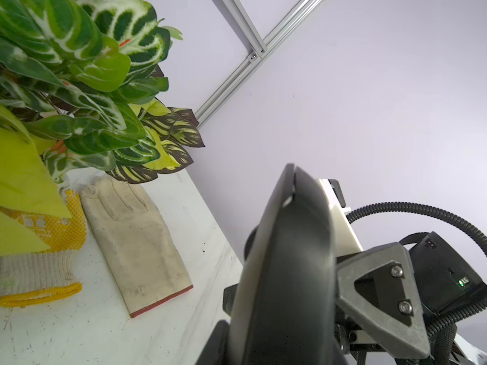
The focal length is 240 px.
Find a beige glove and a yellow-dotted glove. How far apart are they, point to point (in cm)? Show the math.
Beige glove: at (125, 219), depth ≈ 42.8 cm
Yellow-dotted glove: at (39, 273), depth ≈ 28.6 cm
Gap across the image ≈ 5.0 cm
Depth gap = 42.8 - 28.6 = 14.2 cm
Straight-line distance = √(gap across the image² + depth gap²) = √(5.0² + 14.2²) = 15.1 cm
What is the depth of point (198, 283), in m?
0.508
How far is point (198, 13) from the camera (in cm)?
56.1
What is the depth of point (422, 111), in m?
0.606
